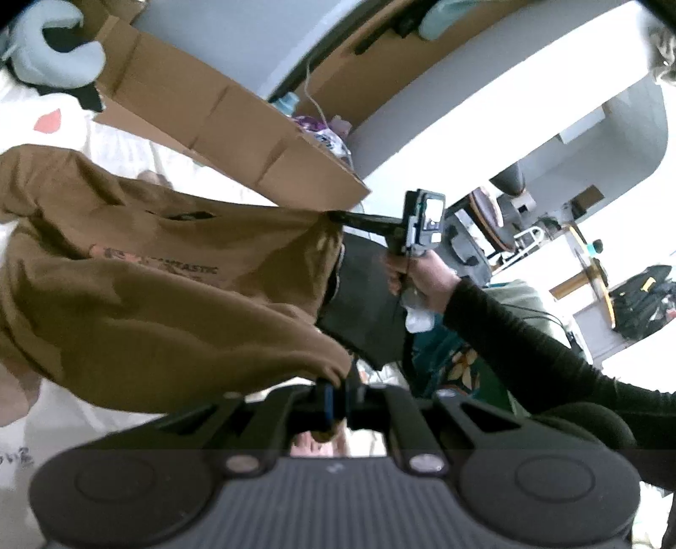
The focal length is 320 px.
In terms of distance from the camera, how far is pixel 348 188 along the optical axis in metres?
0.802

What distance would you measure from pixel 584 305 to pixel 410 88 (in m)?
3.171

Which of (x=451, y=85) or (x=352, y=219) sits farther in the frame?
(x=451, y=85)

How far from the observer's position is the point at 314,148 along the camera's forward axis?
0.699 m

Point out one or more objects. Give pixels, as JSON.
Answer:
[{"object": "brown shirt", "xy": [139, 291]}]

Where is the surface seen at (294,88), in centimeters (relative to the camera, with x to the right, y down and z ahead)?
(-11.7, -58.1, 70.4)

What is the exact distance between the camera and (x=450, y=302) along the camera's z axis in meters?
0.446

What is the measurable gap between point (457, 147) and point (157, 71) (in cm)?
78.3

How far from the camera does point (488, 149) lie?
70.8cm

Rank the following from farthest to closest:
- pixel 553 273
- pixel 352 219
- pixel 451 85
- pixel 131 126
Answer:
pixel 553 273
pixel 451 85
pixel 131 126
pixel 352 219

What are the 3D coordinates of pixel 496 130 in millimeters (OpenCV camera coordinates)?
(419, -448, 655)

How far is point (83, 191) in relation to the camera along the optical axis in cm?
34.8

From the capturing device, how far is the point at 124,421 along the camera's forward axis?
0.295 meters

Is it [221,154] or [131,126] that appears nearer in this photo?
[131,126]

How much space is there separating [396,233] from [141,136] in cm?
61.1

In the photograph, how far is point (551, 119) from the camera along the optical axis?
0.593 m

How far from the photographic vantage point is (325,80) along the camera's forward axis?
31.92 inches

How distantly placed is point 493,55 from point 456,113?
227mm
